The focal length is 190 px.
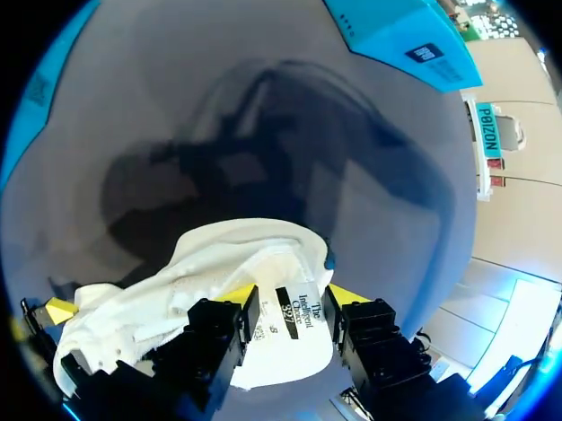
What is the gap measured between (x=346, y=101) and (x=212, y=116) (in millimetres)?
149

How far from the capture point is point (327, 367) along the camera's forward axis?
228 mm

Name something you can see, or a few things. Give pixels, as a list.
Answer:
- tongue (294,310)

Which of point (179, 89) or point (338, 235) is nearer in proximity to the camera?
point (179, 89)

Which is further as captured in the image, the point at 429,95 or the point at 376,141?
the point at 429,95

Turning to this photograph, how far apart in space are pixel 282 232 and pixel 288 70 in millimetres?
163

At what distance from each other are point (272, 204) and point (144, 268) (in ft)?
0.446

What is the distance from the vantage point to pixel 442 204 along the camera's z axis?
29.2cm

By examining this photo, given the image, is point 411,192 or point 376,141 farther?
point 411,192

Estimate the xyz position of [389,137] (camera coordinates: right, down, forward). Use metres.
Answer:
(0.145, -0.100, 0.212)

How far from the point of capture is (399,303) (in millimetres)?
271

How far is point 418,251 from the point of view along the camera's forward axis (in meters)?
0.270

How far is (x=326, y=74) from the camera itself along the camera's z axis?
0.561 ft

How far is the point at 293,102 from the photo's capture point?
16.4cm

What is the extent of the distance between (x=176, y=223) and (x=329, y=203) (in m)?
0.148

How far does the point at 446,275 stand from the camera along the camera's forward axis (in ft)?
1.188

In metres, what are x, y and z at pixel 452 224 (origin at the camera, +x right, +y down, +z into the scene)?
(0.428, 0.032, 0.329)

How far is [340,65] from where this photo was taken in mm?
175
